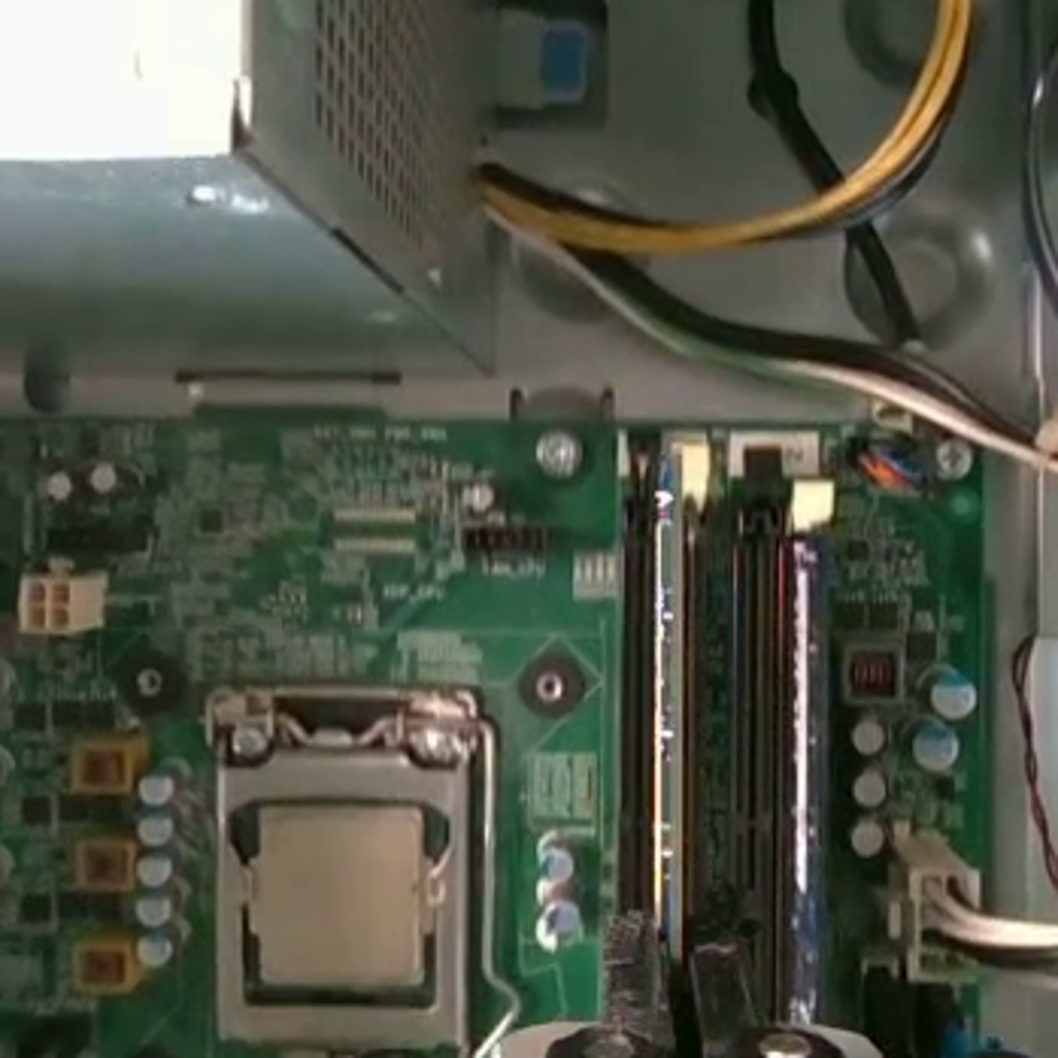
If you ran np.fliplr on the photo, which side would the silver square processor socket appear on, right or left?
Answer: Right
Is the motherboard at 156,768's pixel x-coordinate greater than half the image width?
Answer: No
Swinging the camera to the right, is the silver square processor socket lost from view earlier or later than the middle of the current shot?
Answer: Earlier
